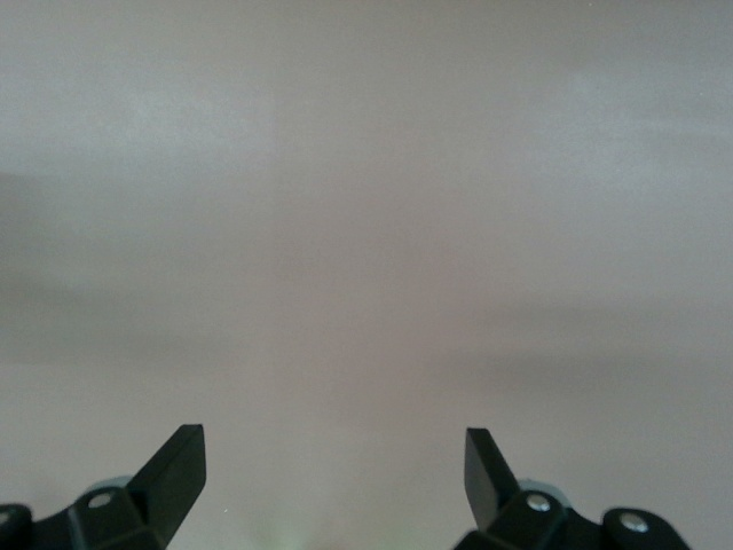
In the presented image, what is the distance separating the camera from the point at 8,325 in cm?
59.1

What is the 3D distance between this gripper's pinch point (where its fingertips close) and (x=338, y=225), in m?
0.417

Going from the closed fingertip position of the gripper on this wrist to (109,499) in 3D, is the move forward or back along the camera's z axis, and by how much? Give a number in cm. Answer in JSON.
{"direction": "back", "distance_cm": 5.7}

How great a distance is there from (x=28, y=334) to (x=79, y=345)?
7.1 centimetres

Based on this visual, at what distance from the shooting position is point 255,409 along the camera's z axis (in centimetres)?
60.9

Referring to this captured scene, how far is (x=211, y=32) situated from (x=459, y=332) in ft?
1.572

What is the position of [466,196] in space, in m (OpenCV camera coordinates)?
(0.121, -0.100, 0.552)

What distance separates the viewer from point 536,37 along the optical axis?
51.6cm

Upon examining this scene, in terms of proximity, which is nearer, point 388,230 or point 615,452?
point 388,230

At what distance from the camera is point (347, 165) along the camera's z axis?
547 millimetres

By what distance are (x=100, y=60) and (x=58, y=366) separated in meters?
0.403

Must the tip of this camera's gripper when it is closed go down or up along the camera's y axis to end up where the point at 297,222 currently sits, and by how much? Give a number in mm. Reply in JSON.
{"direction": "up", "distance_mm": 128}

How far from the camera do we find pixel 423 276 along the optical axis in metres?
0.571

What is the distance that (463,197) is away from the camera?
1.811 ft

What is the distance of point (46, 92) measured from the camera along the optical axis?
0.536m

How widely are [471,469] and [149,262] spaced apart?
540 millimetres

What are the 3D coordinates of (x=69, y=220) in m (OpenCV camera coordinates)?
(-0.386, -0.072, 0.565)

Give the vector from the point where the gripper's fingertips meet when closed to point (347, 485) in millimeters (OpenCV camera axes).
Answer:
(-20, 237, 464)

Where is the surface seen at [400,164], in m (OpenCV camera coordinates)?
(0.038, -0.138, 0.546)

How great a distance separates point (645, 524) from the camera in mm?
94

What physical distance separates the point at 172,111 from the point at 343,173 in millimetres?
221

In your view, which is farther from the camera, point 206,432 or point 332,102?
point 206,432

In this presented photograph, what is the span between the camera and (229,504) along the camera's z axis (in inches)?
25.05

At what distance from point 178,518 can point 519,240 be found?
0.511 meters
